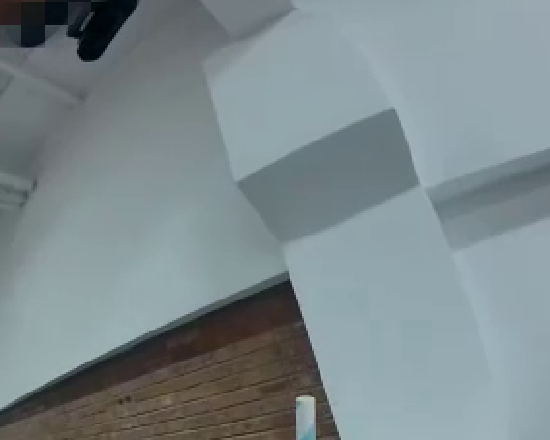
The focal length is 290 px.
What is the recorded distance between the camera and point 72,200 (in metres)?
1.542

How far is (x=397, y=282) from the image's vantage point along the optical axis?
647mm

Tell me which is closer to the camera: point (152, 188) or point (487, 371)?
point (487, 371)

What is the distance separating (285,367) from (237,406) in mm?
257

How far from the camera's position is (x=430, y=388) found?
528mm

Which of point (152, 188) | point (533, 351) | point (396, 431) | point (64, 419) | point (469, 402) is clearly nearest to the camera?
point (469, 402)

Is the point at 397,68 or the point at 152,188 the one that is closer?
the point at 397,68

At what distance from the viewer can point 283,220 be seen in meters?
0.784

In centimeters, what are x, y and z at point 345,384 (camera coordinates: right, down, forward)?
(17.1, 39.6, 61.7)

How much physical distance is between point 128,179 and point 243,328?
2.830 feet

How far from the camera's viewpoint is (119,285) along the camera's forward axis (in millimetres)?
1157

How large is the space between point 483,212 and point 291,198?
1.888 ft

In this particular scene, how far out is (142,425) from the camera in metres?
1.074

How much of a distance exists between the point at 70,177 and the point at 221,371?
1.451 metres

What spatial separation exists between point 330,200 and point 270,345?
0.534 m

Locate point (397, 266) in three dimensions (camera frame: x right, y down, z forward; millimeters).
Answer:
(294, 101, 660)

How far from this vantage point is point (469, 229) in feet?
2.540

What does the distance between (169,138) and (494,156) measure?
1.182 m

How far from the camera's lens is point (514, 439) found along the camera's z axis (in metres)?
0.504

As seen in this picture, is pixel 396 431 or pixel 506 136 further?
pixel 506 136

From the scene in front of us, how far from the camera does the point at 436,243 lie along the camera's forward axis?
0.638 meters

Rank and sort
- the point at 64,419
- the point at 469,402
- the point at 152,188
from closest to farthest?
the point at 469,402, the point at 152,188, the point at 64,419

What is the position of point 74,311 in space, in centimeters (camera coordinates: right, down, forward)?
(-100.6, 38.3, 127.6)
